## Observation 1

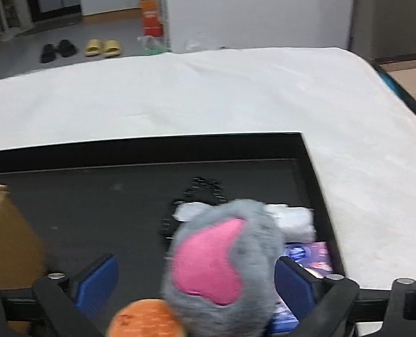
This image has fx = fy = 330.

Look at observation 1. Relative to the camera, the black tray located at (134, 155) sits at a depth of 34.3 cm.
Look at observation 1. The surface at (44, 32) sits 243.0 cm from the camera.
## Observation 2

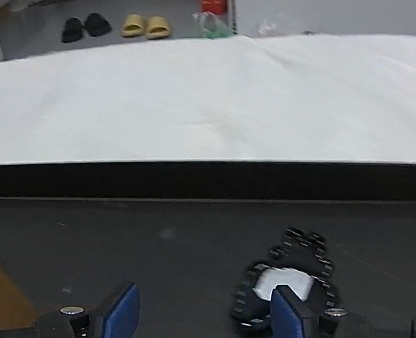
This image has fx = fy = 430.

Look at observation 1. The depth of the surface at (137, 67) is 58.5 cm.
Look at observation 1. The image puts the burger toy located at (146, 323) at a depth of 19.0 cm.
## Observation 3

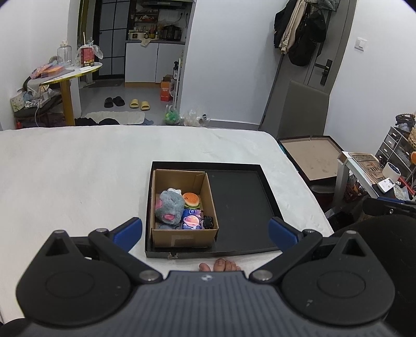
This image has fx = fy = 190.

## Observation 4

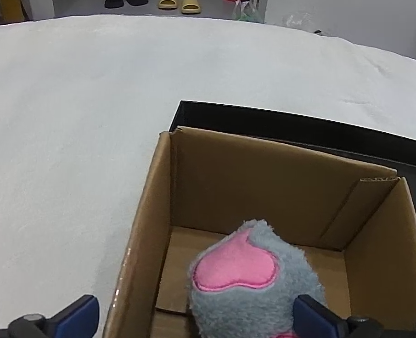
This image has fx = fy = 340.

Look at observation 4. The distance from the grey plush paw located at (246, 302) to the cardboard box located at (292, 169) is 9.0 cm.
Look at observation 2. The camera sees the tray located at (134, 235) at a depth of 29.1 cm.
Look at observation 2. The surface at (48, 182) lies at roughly 32.4 cm from the camera.
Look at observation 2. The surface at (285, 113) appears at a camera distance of 42.1 cm.
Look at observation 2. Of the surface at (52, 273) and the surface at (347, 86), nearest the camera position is the surface at (52, 273).
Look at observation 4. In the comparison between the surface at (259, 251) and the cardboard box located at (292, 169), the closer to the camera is the surface at (259, 251).
